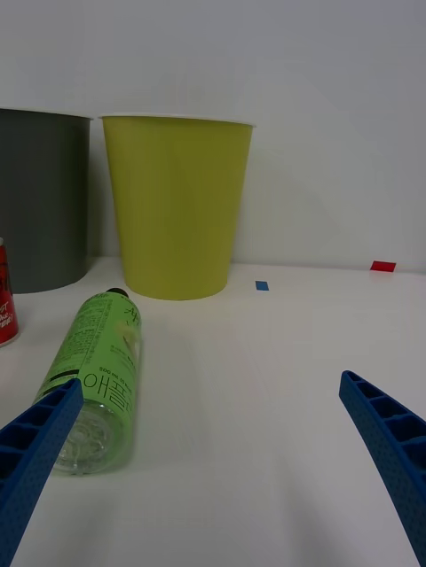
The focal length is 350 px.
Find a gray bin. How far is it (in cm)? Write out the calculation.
Position in the image: (39, 213)
Edge pixels: (45, 112), (45, 291)
Span in the image = 291 - 112 = 179 px
True span ≈ 22.9 cm
Depth = focal length × true span / span in the image = 350 × 22.9 / 179 = 44.8 cm
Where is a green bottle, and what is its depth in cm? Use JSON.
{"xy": [97, 377], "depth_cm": 21.9}
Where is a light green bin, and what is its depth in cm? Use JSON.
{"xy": [176, 209], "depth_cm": 42.4}
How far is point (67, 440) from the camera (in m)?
0.211
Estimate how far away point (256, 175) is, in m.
0.591
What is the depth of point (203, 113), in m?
0.552
